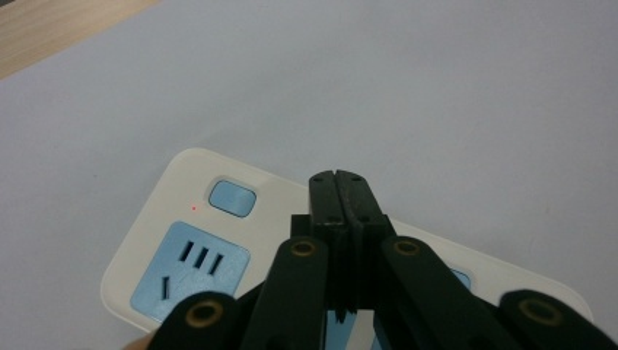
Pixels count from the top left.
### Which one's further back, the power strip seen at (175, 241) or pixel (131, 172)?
Pixel (131, 172) lies farther out.

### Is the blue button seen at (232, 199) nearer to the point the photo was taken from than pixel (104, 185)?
Yes.

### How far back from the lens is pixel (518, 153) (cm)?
It's about 16.3 centimetres away.

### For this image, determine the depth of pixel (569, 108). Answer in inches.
Maybe 6.8 inches.

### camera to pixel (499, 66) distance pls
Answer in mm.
Around 183 millimetres.

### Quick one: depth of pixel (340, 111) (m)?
Roughly 0.174 metres.

